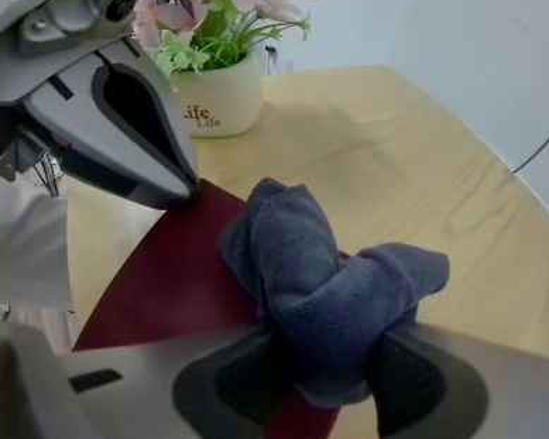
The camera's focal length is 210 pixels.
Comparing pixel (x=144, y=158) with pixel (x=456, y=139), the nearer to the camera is pixel (x=144, y=158).
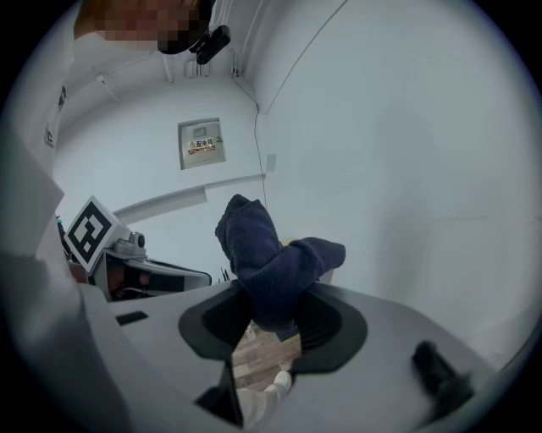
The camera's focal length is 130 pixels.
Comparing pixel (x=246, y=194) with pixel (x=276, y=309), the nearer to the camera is pixel (x=276, y=309).
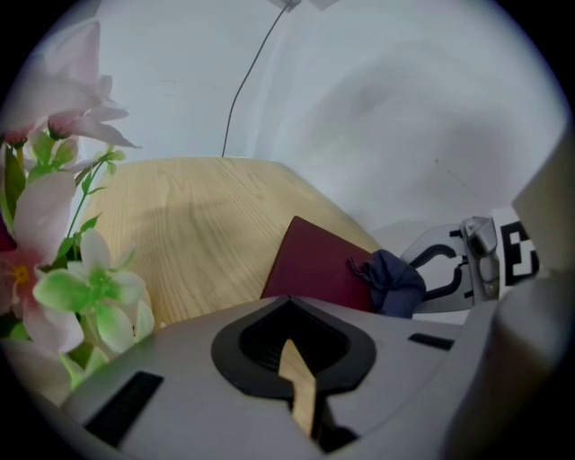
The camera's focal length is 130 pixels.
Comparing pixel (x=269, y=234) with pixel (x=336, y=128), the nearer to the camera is pixel (x=269, y=234).
